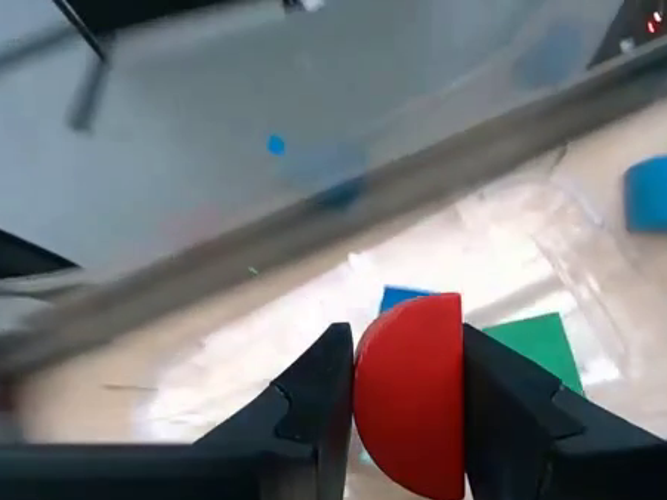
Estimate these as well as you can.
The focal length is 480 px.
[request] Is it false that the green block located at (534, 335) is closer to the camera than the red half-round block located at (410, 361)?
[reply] yes
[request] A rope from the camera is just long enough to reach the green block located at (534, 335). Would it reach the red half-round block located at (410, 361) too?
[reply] yes
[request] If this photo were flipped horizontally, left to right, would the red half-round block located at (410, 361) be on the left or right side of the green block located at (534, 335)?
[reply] right
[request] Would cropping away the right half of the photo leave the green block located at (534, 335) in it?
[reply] no
